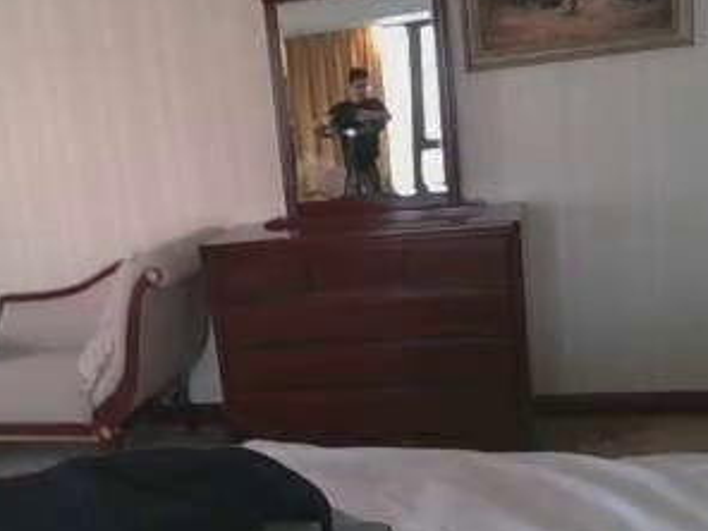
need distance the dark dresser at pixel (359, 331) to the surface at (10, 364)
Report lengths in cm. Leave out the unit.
158.2

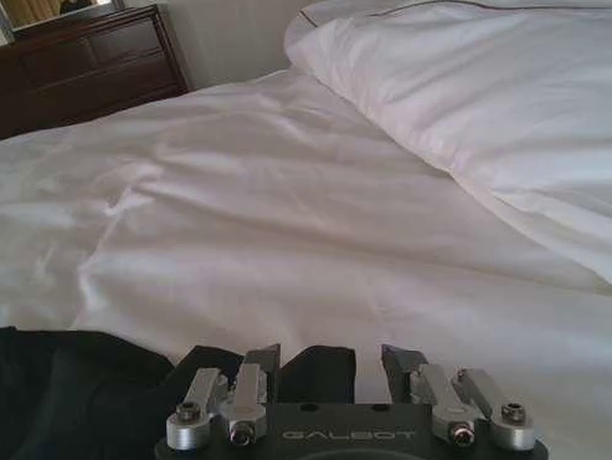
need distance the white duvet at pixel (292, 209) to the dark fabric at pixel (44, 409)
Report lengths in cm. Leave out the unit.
26.5

